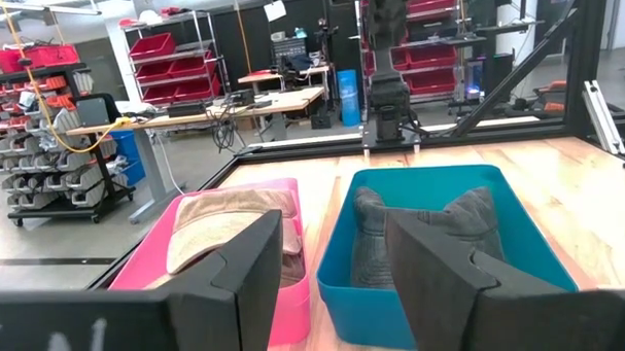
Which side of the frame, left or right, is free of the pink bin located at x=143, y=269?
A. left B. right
B. right
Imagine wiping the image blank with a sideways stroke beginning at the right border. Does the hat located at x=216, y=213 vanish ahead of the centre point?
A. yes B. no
B. no
